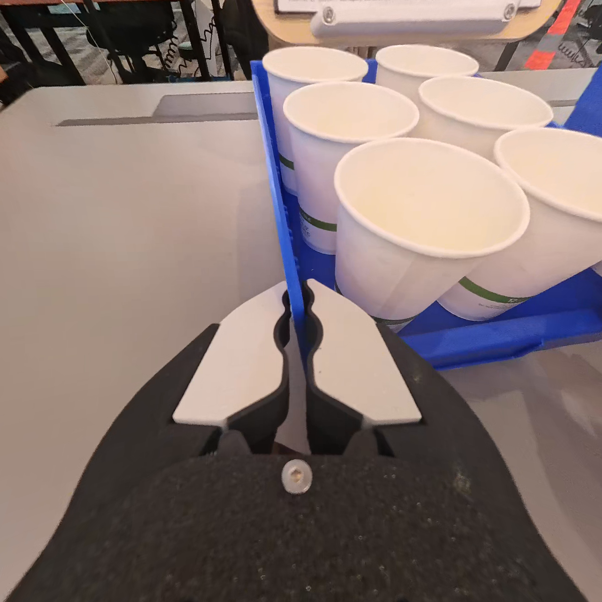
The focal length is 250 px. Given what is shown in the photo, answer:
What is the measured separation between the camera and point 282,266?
250 millimetres

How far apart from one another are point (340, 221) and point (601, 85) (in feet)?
1.385

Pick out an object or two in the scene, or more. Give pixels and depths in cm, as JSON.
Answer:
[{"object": "grey table", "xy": [130, 228], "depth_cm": 28.1}, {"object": "orange cone", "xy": [550, 42], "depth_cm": 119.9}]

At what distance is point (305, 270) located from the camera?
22.8 centimetres

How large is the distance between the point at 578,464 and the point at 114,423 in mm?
250

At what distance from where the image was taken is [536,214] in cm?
12.4

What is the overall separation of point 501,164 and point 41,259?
390 mm

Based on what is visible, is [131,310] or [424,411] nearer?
[424,411]

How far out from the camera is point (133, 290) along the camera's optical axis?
234mm

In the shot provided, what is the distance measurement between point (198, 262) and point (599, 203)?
0.284 m

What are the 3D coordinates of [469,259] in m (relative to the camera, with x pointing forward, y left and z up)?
(0.103, -0.069, 0.017)

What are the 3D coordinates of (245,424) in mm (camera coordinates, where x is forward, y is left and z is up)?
(65, 14, -32)

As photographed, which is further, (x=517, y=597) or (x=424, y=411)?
(x=424, y=411)

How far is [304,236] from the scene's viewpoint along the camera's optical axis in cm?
24.0

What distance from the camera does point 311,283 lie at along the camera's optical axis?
119 millimetres

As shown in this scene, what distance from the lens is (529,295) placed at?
16.4 cm

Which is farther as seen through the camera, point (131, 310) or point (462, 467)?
point (131, 310)

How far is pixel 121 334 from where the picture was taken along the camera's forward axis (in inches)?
8.27
